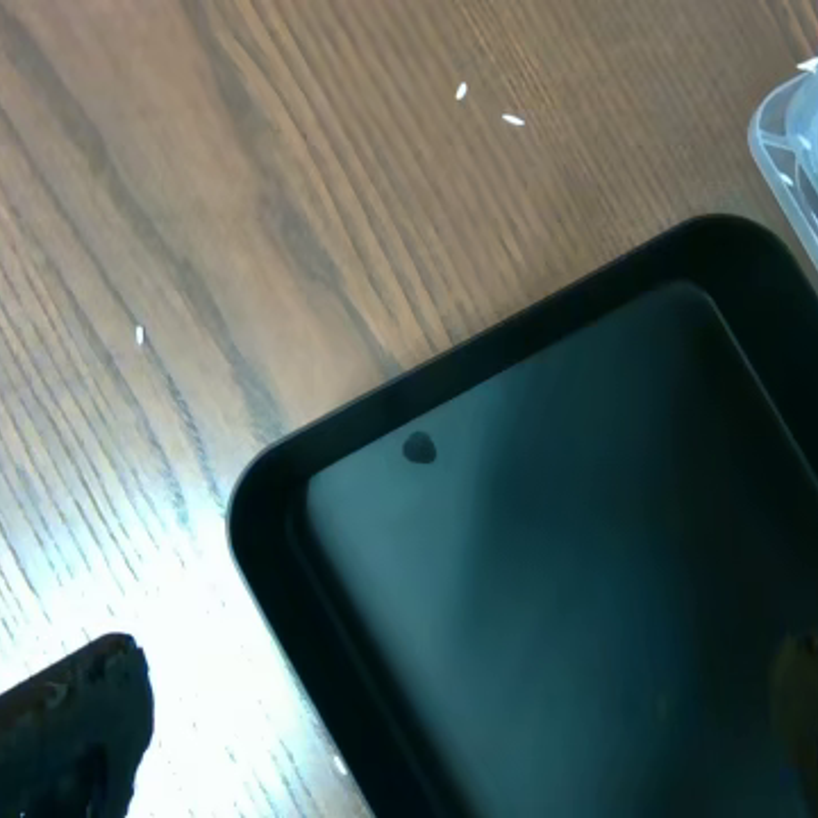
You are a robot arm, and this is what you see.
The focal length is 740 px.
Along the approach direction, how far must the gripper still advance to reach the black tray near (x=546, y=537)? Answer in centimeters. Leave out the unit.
13.7

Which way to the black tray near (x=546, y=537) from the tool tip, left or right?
right

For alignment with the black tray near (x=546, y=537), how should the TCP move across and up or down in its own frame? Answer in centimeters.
3.1 right, then 7.7 down

